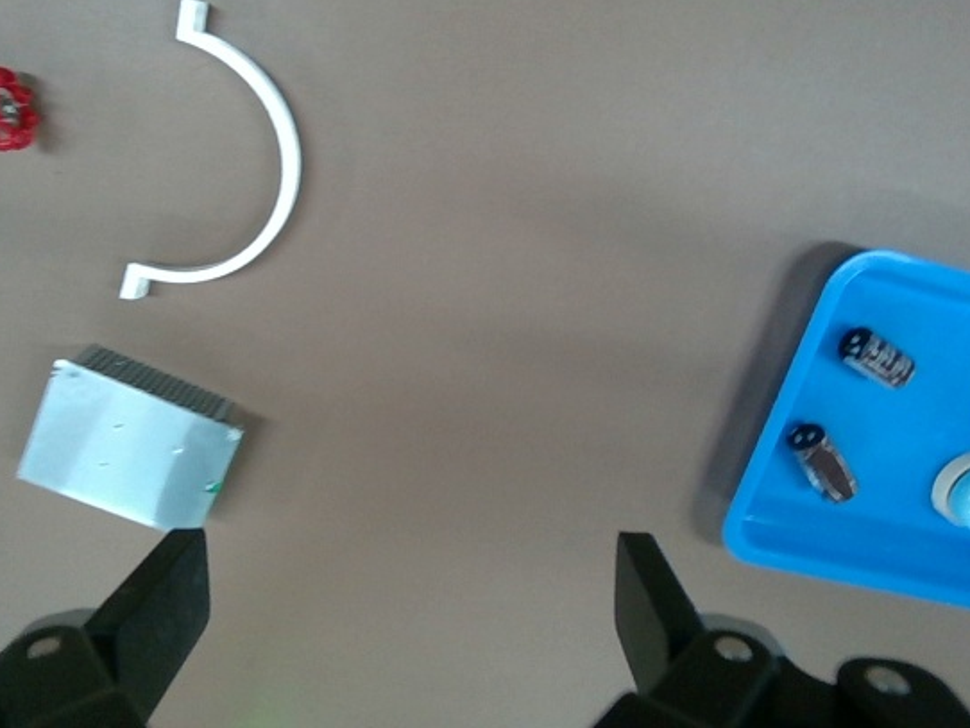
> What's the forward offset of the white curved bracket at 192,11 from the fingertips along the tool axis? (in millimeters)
271
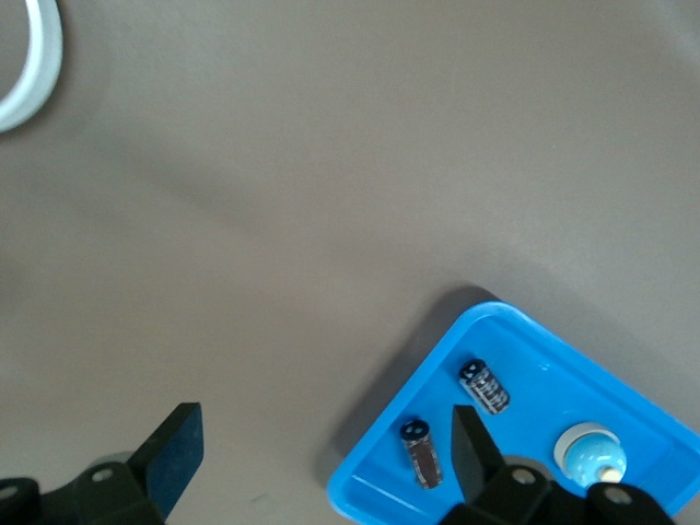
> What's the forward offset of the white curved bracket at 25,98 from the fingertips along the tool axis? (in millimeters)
162
